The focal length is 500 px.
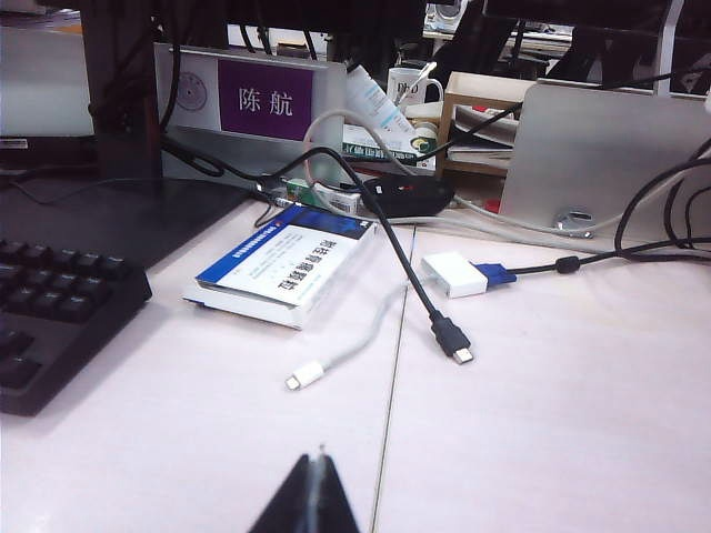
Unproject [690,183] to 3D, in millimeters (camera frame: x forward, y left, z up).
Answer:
(549, -352, 91)

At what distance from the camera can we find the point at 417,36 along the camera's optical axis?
64.1 cm

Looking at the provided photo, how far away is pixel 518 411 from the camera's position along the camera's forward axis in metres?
0.337

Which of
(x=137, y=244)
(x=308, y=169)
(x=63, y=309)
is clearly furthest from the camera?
(x=308, y=169)

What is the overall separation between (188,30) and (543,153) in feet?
1.422

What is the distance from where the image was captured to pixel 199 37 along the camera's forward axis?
60.8 centimetres

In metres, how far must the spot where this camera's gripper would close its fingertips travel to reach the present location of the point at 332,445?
0.214

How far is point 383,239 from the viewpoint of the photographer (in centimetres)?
55.4

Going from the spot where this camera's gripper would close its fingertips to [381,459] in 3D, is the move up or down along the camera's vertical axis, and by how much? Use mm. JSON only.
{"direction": "down", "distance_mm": 73}

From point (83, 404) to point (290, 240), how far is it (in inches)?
8.92

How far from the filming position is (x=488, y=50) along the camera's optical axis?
1646 millimetres

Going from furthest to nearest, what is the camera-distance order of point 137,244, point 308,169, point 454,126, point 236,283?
point 454,126 → point 308,169 → point 137,244 → point 236,283

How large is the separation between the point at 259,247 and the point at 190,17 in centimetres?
31.5

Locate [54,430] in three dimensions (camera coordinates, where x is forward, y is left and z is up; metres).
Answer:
(0.294, 0.180, -0.094)

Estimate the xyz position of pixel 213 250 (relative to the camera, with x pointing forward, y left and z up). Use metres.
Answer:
(0.503, 0.151, 0.017)

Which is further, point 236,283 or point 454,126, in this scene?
point 454,126

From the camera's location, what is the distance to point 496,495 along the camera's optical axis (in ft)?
0.913

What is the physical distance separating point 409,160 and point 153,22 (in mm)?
318

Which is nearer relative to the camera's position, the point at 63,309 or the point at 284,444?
the point at 284,444

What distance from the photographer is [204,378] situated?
34.1 cm

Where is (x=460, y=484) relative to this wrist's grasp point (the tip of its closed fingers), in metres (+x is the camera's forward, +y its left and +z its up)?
(0.187, -0.062, -0.083)

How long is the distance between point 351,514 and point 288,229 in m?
0.305

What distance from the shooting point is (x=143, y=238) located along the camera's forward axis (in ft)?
1.592

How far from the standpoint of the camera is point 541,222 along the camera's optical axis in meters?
0.613

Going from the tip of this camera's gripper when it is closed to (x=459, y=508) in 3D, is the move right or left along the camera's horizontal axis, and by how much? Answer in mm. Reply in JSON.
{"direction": "right", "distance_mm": 59}

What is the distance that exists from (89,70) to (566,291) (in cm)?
54.3
